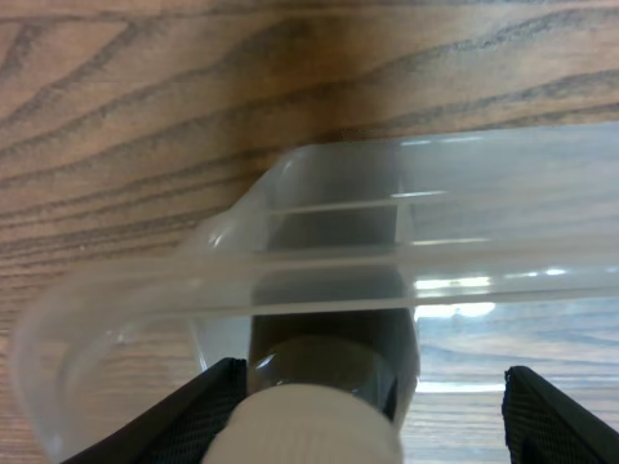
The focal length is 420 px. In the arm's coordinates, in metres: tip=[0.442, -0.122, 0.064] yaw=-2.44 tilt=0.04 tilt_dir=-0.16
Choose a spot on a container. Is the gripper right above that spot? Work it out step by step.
Container: pixel (571, 244)
Spot straight below the gripper: (376, 247)
Gap right in the image ≈ 0.071 m
Gap up in the image ≈ 0.002 m
Image right, in the arm's axes = (cos(yaw), sin(yaw)) = (cos(-2.44), sin(-2.44)) = (-0.764, -0.645)
Image up, in the arm's axes = (-sin(yaw), cos(yaw)) = (0.645, -0.764)
Move = gap right × image right + gap up × image up = 0.071 × (-0.764, -0.645) + 0.002 × (0.645, -0.764) = (-0.053, -0.047) m
Goal = tip + move = (0.442, -0.122) + (-0.053, -0.047) = (0.389, -0.169) m
Length of the move = √((-0.053)² + (-0.047)²) = 0.071 m
Lined up (within 0.02 m)? 0.071 ≥ 0.02, so no
